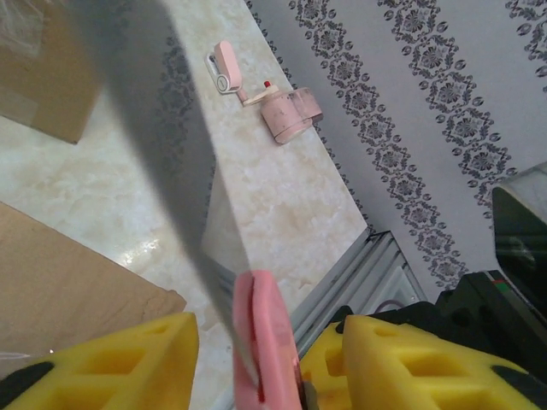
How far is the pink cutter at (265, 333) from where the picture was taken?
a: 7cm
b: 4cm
a: 7cm

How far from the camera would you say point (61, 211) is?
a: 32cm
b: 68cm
a: 32cm

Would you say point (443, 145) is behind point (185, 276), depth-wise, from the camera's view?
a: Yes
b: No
a: Yes

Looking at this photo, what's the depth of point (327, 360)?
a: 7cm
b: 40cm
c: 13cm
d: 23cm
c: 13cm

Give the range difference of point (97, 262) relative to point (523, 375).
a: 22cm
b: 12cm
b: 12cm

